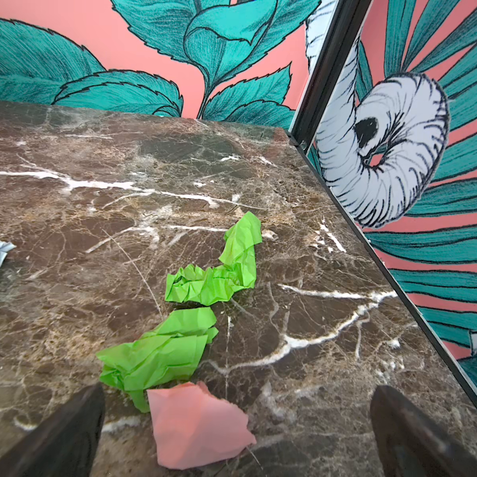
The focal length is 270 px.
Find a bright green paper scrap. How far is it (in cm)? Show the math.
Position in the image: (160, 358)
Endpoints: (114, 386), (217, 330)
Size in pixels = √((217 − 114)² + (386 − 330)²) = 117 px
Physical size ≈ 6.7 cm
Depth = focal length × physical size ÷ size in pixels = 270 × 6.7 ÷ 117 = 15.5 cm
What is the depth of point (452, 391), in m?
0.20
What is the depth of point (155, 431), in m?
0.14
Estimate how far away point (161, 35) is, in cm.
34.5
